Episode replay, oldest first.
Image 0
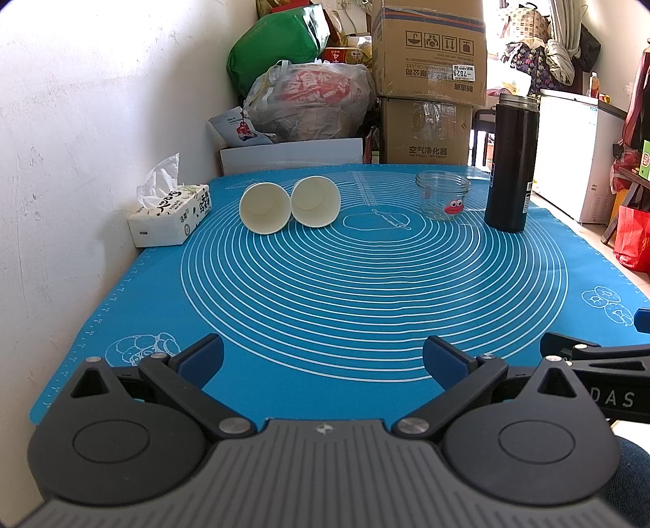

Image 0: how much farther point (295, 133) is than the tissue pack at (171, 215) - 32.8 centimeters.
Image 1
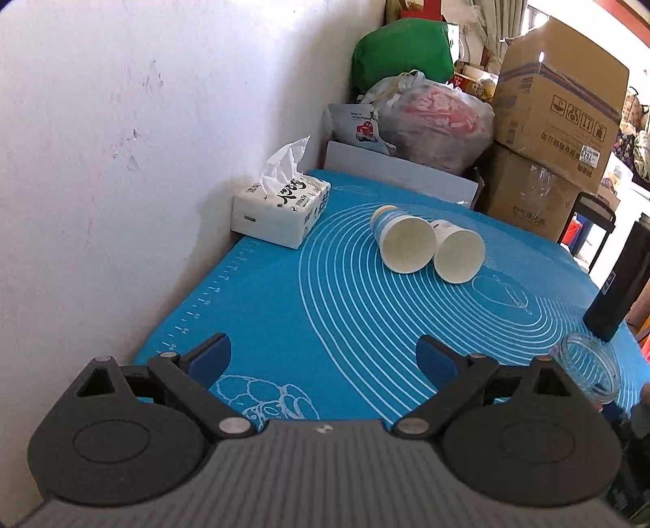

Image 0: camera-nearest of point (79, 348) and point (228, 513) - Point (228, 513).
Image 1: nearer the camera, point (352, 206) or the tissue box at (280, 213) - The tissue box at (280, 213).
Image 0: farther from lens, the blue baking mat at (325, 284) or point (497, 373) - The blue baking mat at (325, 284).
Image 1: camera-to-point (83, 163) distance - 12.2 centimeters.
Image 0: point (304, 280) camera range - 30.1 centimeters.
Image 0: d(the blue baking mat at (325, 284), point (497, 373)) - 22.4 centimeters.
